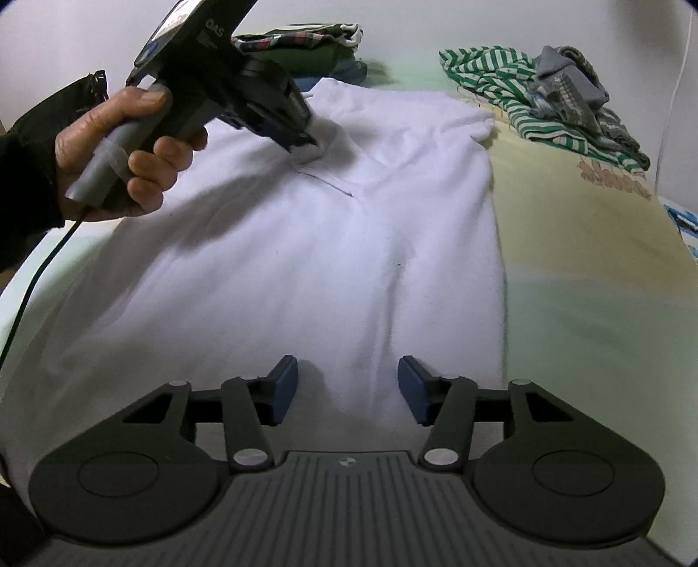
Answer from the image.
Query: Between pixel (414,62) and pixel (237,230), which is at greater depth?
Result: pixel (414,62)
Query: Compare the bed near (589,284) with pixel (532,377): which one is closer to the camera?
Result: pixel (532,377)
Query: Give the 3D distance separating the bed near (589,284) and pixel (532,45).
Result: 0.555m
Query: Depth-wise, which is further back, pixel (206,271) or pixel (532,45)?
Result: pixel (532,45)
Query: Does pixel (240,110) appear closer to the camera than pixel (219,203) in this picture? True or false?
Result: true
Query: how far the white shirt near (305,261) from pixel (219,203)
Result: 0.117m
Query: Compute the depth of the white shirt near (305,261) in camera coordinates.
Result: 0.211m
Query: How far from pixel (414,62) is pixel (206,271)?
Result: 0.598m
